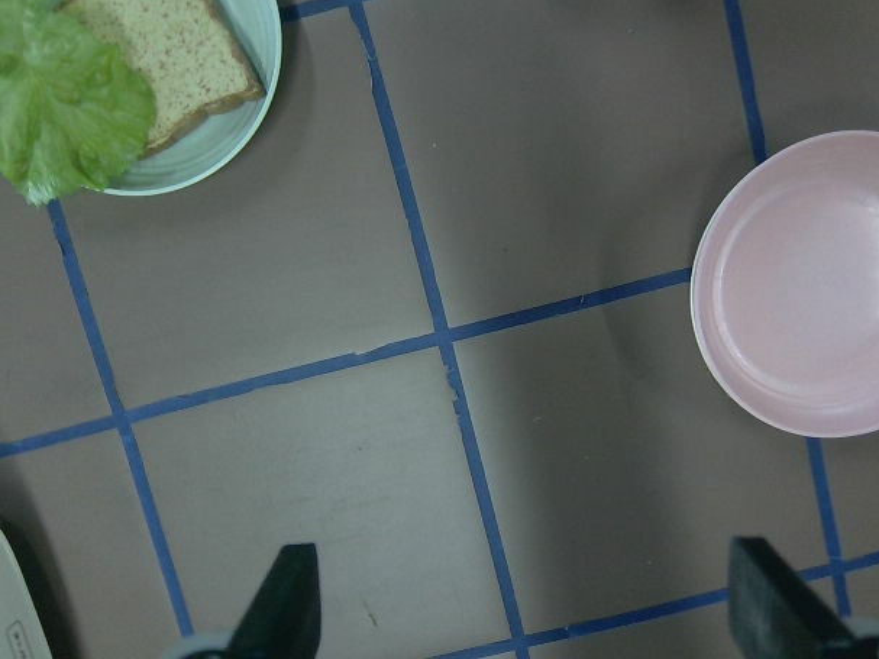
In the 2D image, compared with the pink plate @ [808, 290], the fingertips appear lower.
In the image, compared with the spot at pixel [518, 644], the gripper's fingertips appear higher.
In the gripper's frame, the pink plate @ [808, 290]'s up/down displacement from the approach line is 0.040 m up.
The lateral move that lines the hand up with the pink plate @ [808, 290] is 0.233 m right.
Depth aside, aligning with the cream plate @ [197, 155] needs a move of 0.193 m left and 0.132 m up.
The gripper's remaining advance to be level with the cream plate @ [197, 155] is 0.304 m.
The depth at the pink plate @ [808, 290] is 0.482 m.
